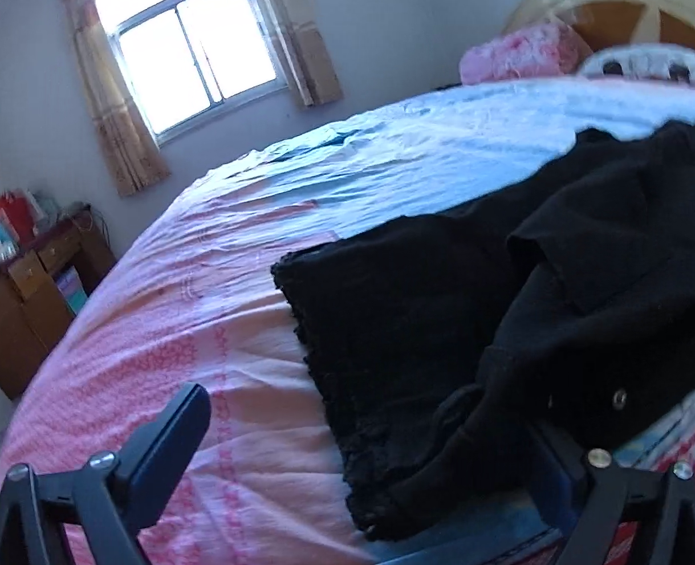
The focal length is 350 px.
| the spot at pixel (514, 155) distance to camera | 13.8 in |
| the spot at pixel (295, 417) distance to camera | 5.7 in |
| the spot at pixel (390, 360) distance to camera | 5.8 in |
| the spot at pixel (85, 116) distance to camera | 65.1 in |
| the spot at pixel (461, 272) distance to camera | 6.5 in |
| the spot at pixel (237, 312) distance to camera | 8.6 in |
